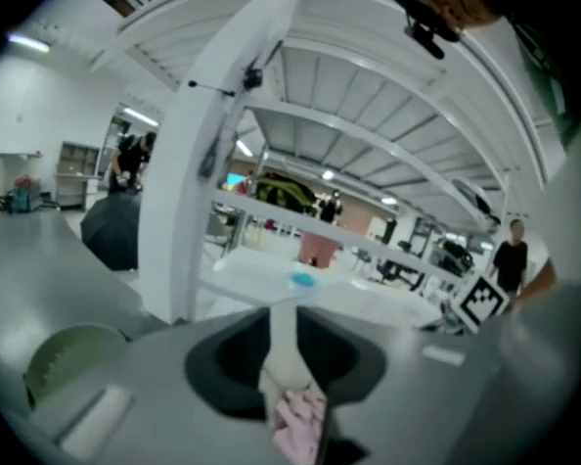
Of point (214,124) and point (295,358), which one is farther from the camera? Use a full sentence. Of the two, point (295,358) and point (214,124), the farther is point (214,124).
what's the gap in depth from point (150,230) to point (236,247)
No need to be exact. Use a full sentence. Seen from the camera, point (236,247) lies further off than point (150,230) by about 69 cm.
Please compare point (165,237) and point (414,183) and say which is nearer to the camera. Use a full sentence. In the depth comparison of point (165,237) and point (414,183), the closer one is point (165,237).
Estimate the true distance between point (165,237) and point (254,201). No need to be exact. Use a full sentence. In the real scene, point (165,237) and point (254,201) are separated by 38 cm, point to point.
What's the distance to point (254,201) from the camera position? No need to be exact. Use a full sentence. From the lens, point (254,201) is about 54 cm away.
